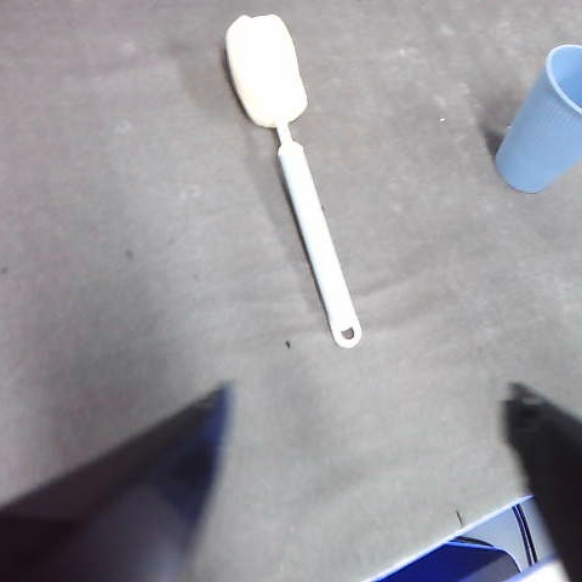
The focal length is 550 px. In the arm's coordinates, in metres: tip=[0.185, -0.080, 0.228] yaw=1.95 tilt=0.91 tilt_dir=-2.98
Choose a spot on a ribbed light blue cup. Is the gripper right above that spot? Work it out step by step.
Ribbed light blue cup: pixel (538, 136)
Spot straight below the gripper: (269, 526)
Error right in the image ≈ 0.182 m
Error up in the image ≈ 0.286 m
Image right, in the arm's axes = (cos(yaw), sin(yaw)) = (cos(1.95), sin(1.95)) = (-0.370, 0.929)
Image up, in the arm's axes = (-sin(yaw), cos(yaw)) = (-0.929, -0.370)
Move = error right × image right + error up × image up = 0.182 × (-0.370, 0.929) + 0.286 × (-0.929, -0.370) = (-0.333, 0.063) m
Goal = tip + move = (0.185, -0.080) + (-0.333, 0.063) = (-0.148, -0.017) m
Length of the move = √((-0.333)² + 0.063²) = 0.339 m
Lined up (within 0.02 m)? 0.339 ≥ 0.02, so no
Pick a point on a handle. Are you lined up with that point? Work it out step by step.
Handle: pixel (342, 318)
Spot straight below the gripper: (269, 526)
Error right in the image ≈ 0.038 m
Error up in the image ≈ 0.135 m
Image right, in the arm's axes = (cos(yaw), sin(yaw)) = (cos(1.95), sin(1.95)) = (-0.370, 0.929)
Image up, in the arm's axes = (-sin(yaw), cos(yaw)) = (-0.929, -0.370)
Move = error right × image right + error up × image up = 0.038 × (-0.370, 0.929) + 0.135 × (-0.929, -0.370) = (-0.139, -0.015) m
Goal = tip + move = (0.185, -0.080) + (-0.139, -0.015) = (0.046, -0.095) m
Length of the move = √((-0.139)² + (-0.015)²) = 0.140 m
Lined up (within 0.02 m)? 0.140 ≥ 0.02, so no
